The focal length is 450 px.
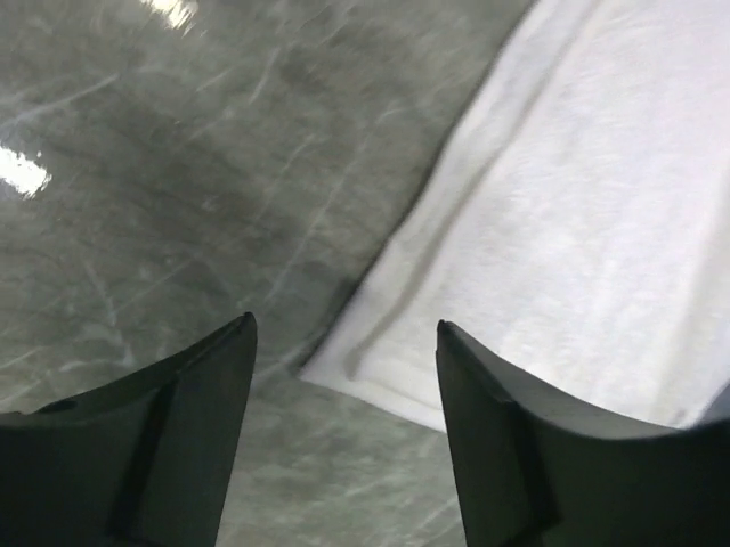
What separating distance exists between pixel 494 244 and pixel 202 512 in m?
0.17

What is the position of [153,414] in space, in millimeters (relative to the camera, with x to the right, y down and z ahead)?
(-38, 25, 79)

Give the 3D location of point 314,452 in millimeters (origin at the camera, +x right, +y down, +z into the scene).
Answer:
(-27, 96, 241)

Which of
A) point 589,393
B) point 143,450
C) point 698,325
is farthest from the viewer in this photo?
point 698,325

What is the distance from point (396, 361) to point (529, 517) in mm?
170

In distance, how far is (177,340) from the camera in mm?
179

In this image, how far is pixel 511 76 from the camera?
0.20 m

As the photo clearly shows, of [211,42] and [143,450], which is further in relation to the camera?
[211,42]

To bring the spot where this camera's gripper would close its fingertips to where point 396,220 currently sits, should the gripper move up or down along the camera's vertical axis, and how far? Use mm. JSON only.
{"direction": "up", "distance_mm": 43}

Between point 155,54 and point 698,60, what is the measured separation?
0.29 meters

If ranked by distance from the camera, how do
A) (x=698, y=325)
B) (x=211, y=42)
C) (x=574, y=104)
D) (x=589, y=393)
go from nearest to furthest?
(x=211, y=42) → (x=574, y=104) → (x=589, y=393) → (x=698, y=325)

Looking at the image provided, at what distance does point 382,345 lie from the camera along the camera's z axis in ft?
0.76

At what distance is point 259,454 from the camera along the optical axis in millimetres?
224

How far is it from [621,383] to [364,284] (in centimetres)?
24.8

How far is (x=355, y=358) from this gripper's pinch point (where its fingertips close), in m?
0.08

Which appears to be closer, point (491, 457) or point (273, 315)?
point (491, 457)

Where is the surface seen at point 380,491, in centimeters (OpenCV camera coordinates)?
(1.1, 13.7, 28.1)

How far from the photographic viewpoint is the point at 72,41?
5.04 inches

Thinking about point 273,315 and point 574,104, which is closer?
point 273,315

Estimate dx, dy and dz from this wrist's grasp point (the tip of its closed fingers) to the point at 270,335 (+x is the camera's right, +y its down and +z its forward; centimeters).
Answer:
(-3.5, 0.9, 4.9)

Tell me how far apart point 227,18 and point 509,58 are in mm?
122

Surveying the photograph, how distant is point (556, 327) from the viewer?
0.874 ft

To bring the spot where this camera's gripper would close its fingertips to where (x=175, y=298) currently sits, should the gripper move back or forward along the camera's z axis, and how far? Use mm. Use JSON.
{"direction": "forward", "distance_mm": 23}

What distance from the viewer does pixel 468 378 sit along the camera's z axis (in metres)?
0.11

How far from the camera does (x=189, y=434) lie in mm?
96

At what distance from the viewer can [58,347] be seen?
0.16m
